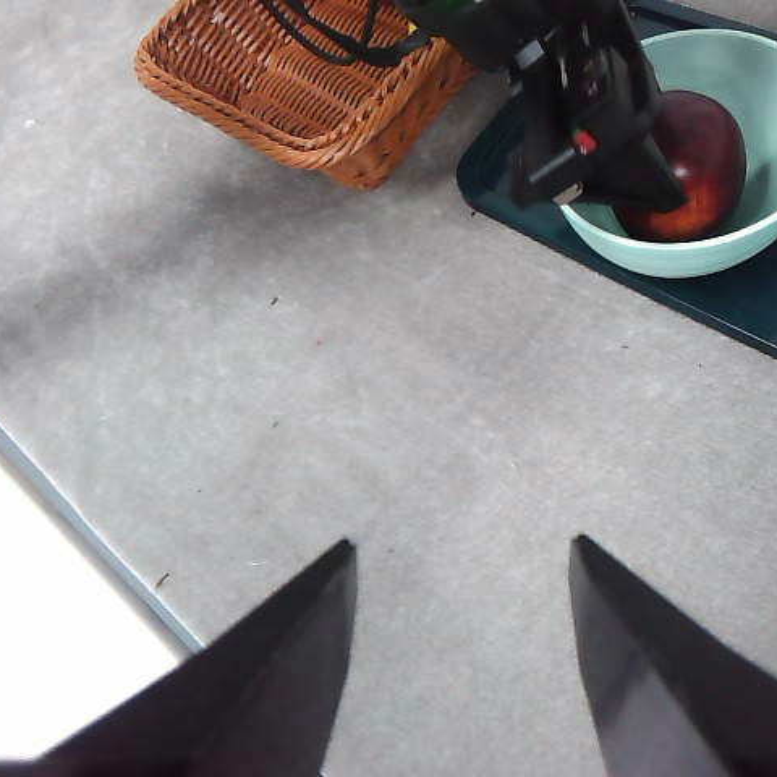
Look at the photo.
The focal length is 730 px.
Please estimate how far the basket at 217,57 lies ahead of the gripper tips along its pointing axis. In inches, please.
16.1 inches
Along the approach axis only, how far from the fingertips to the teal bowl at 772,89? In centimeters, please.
24.5 centimeters
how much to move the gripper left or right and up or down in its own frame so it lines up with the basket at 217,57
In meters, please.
left by 0.154 meters, up by 0.099 meters
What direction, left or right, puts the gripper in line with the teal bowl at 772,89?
right
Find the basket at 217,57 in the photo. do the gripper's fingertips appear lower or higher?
lower
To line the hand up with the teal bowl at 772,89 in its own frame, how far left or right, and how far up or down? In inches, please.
right by 5.4 inches, up by 3.0 inches
